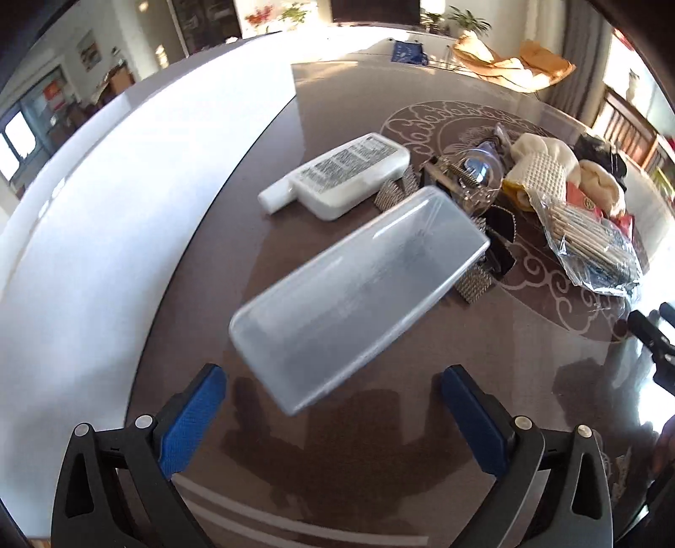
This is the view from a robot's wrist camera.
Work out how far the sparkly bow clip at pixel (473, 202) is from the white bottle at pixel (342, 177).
about 8.6 cm

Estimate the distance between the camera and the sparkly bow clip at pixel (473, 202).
about 10.4 cm

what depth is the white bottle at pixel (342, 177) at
about 15.7 cm

